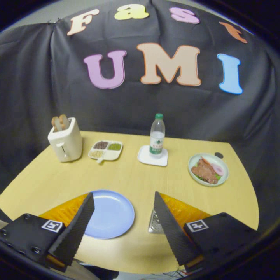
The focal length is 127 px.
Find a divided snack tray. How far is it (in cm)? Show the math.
Pixel: (105, 150)
Edge pixels: (89, 151), (121, 151)
Span in pixels = 121 - 89 = 32 px
Physical span ≈ 16.2 cm
Depth = focal length * physical span / span in pixels = 127 * 16.2 / 32 = 64.3 cm
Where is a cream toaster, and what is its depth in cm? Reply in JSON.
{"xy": [66, 142], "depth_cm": 52.0}
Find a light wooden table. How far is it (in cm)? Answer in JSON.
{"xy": [129, 179], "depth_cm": 48.8}
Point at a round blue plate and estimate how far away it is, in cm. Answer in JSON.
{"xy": [112, 213], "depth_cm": 34.8}
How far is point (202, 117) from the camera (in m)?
0.642
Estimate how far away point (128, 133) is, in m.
0.868
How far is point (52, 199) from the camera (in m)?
0.390
